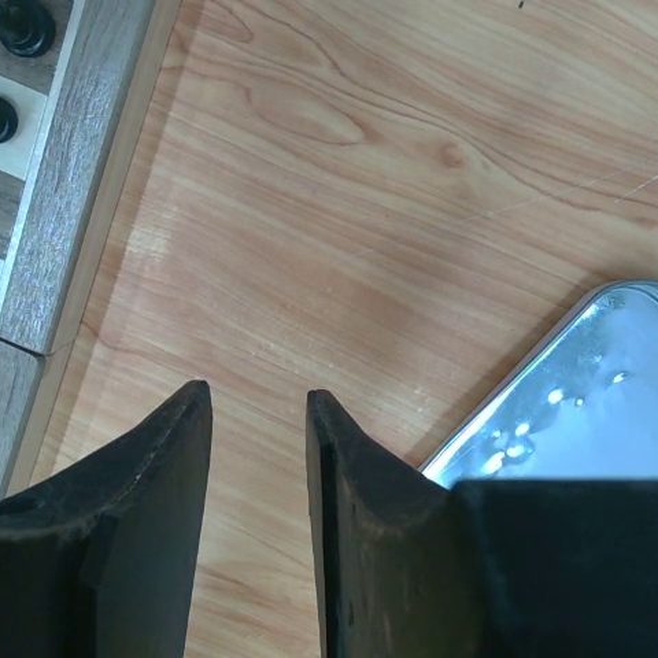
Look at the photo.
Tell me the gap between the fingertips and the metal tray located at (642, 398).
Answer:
15.7 centimeters
